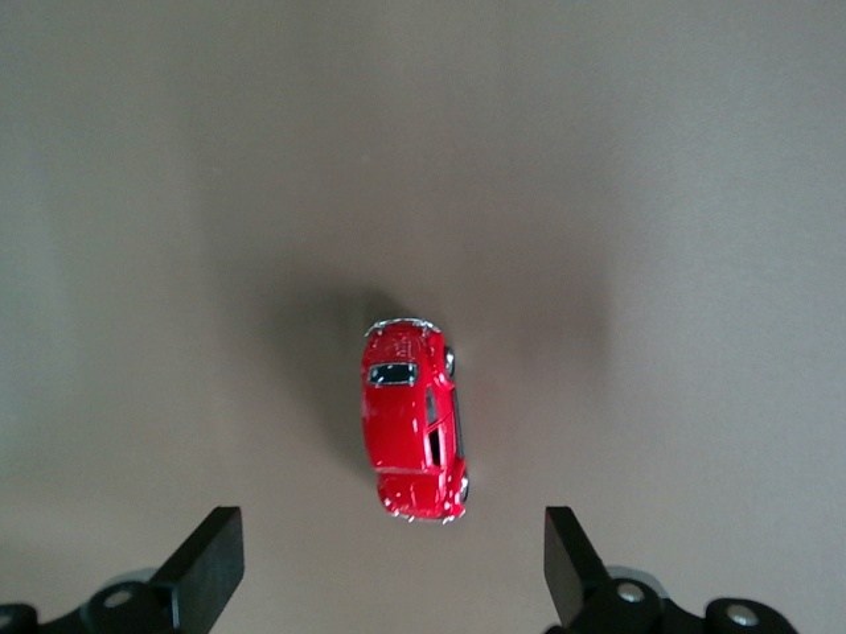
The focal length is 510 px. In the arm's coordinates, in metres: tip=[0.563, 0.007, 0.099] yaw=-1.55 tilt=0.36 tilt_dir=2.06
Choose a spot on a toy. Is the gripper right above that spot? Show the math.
Toy: pixel (410, 402)
Going straight down, the gripper lands at: (474, 392)
Offset right in the picture ≈ -0.022 m
Offset up in the picture ≈ 0.006 m
Picture right, in the arm's axes = (cos(yaw), sin(yaw)) = (cos(-1.55), sin(-1.55)) = (0.021, -1.000)
Picture up, in the arm's axes = (-sin(yaw), cos(yaw)) = (1.000, 0.021)
Move = offset right × picture right + offset up × picture up = -0.022 × (0.021, -1.000) + 0.006 × (1.000, 0.021) = (0.006, 0.022) m
Target = tip + move = (0.563, 0.007) + (0.006, 0.022) = (0.569, 0.029) m
Length of the move = √(0.006² + 0.022²) = 0.023 m
Lined up (within 0.02 m)? 0.023 ≥ 0.02, so no
